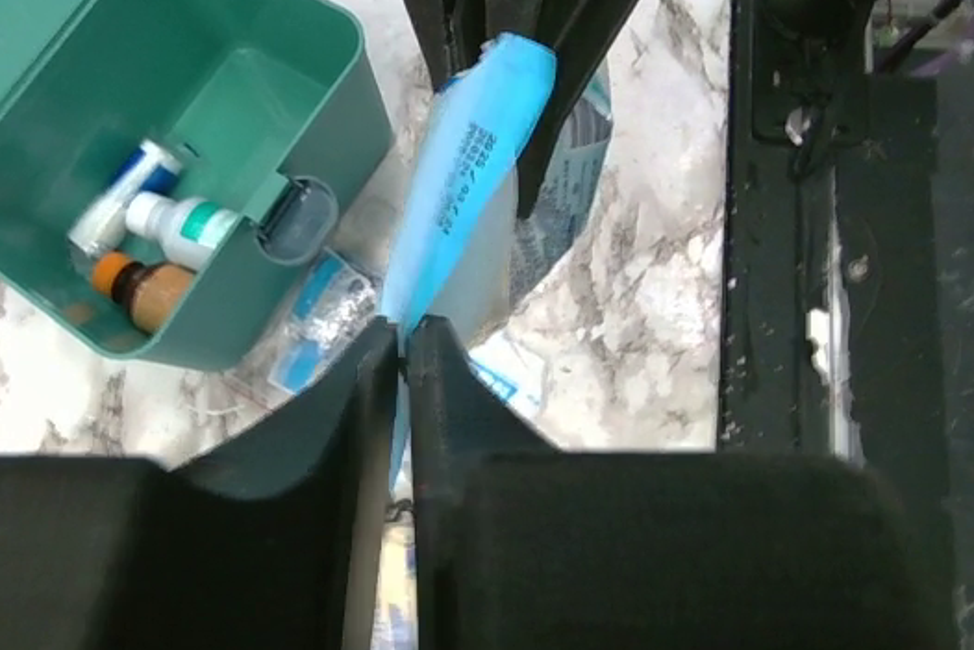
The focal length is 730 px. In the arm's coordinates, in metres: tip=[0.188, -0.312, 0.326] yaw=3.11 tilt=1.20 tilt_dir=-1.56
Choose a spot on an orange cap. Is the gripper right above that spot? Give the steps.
Orange cap: pixel (110, 267)
Going straight down, the gripper lands at: (405, 331)
Gap right in the picture: about -0.228 m
Gap up in the picture: about 0.101 m
Picture right, in the arm's axes = (cos(yaw), sin(yaw)) = (cos(3.11), sin(3.11)) = (-1.000, 0.032)
Picture up, in the arm's axes = (-sin(yaw), cos(yaw)) = (-0.032, -1.000)
Move = gap right * picture right + gap up * picture up = -0.228 * (-1.000, 0.032) + 0.101 * (-0.032, -1.000) = (0.225, -0.108) m
Goal = tip + move = (0.188, -0.312) + (0.225, -0.108) = (0.413, -0.420) m
Length of the move = sqrt(0.225^2 + (-0.108)^2) = 0.250 m
Lined up (within 0.02 m)? 0.250 >= 0.02, so no
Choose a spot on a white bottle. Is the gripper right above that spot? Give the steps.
White bottle: pixel (187, 226)
Going straight down, the gripper lands at: (405, 331)
Gap right in the picture: about -0.175 m
Gap up in the picture: about 0.122 m
Picture right, in the arm's axes = (cos(yaw), sin(yaw)) = (cos(3.11), sin(3.11)) = (-1.000, 0.032)
Picture up, in the arm's axes = (-sin(yaw), cos(yaw)) = (-0.032, -1.000)
Move = gap right * picture right + gap up * picture up = -0.175 * (-1.000, 0.032) + 0.122 * (-0.032, -1.000) = (0.171, -0.128) m
Goal = tip + move = (0.188, -0.312) + (0.171, -0.128) = (0.359, -0.440) m
Length of the move = sqrt(0.171^2 + (-0.128)^2) = 0.214 m
Lined up (within 0.02 m)? 0.214 >= 0.02, so no
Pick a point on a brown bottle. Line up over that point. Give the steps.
Brown bottle: pixel (147, 291)
Going straight down, the gripper lands at: (405, 331)
Gap right in the picture: about -0.198 m
Gap up in the picture: about 0.083 m
Picture right, in the arm's axes = (cos(yaw), sin(yaw)) = (cos(3.11), sin(3.11)) = (-1.000, 0.032)
Picture up, in the arm's axes = (-sin(yaw), cos(yaw)) = (-0.032, -1.000)
Move = gap right * picture right + gap up * picture up = -0.198 * (-1.000, 0.032) + 0.083 * (-0.032, -1.000) = (0.195, -0.089) m
Goal = tip + move = (0.188, -0.312) + (0.195, -0.089) = (0.383, -0.401) m
Length of the move = sqrt(0.195^2 + (-0.089)^2) = 0.214 m
Lined up already (within 0.02 m)? 0.214 >= 0.02, so no
